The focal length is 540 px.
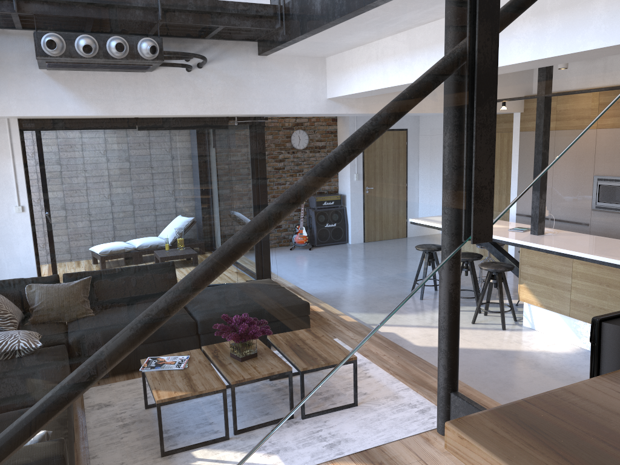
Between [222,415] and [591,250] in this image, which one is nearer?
[222,415]

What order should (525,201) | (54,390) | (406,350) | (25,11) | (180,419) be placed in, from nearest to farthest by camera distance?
1. (25,11)
2. (54,390)
3. (180,419)
4. (406,350)
5. (525,201)

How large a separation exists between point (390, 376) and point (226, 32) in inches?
150

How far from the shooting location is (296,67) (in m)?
0.46

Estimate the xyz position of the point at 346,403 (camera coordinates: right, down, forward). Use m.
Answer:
(0.24, 1.10, 3.61)

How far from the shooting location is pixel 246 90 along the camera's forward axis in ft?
1.47

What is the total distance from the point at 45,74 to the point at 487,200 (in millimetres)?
427

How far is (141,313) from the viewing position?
44 centimetres

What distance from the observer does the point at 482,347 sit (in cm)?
504

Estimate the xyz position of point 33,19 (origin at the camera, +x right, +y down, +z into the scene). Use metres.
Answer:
(-0.19, -0.16, 0.38)

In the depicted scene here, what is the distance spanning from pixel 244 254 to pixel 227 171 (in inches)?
2.9

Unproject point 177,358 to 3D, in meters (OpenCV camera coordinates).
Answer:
(-0.11, 0.10, 0.46)

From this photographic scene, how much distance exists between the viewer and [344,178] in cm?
50

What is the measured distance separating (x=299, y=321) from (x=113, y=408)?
0.57ft

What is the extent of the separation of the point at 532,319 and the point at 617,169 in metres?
2.22

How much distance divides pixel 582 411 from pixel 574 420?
23 mm

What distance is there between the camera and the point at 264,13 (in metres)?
0.44

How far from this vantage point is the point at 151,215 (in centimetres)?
43

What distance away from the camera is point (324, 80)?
0.48 meters

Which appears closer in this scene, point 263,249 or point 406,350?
point 263,249

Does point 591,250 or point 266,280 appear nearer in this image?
point 266,280

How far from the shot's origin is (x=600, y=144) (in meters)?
6.40

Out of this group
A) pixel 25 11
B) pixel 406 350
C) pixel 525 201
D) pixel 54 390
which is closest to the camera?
pixel 25 11
